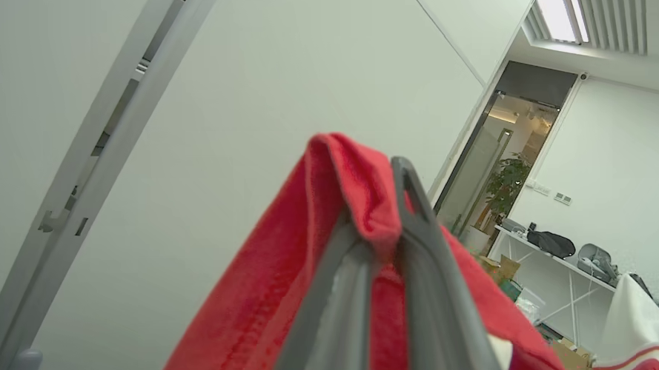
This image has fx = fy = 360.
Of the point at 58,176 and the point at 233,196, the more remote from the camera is the point at 233,196.
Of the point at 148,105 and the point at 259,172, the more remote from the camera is the point at 259,172.
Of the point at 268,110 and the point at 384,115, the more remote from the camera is the point at 384,115.
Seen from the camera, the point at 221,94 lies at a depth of 70 cm.
